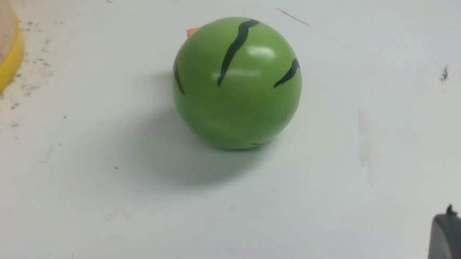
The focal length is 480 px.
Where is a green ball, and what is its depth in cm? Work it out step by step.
Position in the image: (237, 73)
Opposite edges: (237, 17), (237, 148)
Apparent size = 148 − 17 = 131 px
True size ≈ 7.4 cm
Depth = focal length × true size ÷ apparent size = 480 × 7.4 ÷ 131 = 27.1 cm
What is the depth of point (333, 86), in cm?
35.0
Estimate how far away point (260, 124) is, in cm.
26.7
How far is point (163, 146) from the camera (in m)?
0.301
